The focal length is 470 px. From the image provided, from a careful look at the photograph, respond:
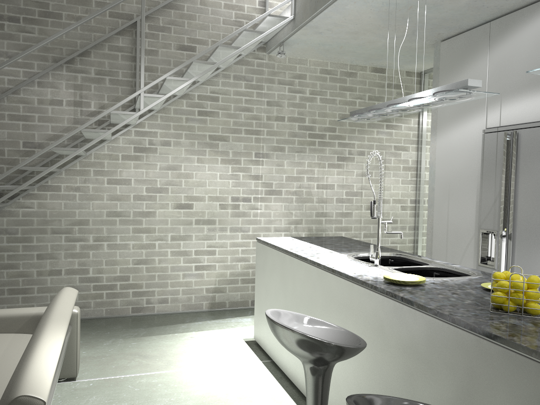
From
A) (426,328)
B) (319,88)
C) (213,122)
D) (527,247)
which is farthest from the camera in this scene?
(319,88)

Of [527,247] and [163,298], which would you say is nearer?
[527,247]

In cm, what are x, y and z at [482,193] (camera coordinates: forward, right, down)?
(418, 190, -8)

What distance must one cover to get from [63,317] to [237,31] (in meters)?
2.99

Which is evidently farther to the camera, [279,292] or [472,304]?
[279,292]

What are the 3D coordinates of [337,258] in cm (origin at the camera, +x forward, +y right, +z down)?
(324, 47, 39)

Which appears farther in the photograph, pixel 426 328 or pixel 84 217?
pixel 84 217

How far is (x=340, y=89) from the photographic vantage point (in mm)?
5791

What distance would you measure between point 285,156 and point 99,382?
3.19 metres

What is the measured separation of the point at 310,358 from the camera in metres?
1.91

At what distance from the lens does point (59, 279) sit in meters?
4.86

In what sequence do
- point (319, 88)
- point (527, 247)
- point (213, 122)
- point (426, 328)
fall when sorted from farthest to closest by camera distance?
point (319, 88)
point (213, 122)
point (527, 247)
point (426, 328)

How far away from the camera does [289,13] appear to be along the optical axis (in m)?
4.74

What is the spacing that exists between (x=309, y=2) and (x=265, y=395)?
334cm

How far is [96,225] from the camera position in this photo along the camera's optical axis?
4954mm

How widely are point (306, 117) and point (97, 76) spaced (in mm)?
2390

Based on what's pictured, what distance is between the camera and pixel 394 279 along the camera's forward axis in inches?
96.2

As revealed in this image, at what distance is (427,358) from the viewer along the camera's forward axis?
2000 mm

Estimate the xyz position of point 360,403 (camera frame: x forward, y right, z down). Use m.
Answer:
(1.36, 0.26, 0.58)

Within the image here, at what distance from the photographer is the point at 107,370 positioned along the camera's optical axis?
143 inches

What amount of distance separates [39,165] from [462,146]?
4171 mm

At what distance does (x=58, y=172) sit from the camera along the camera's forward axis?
4746 millimetres

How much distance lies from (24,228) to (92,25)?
7.23 ft
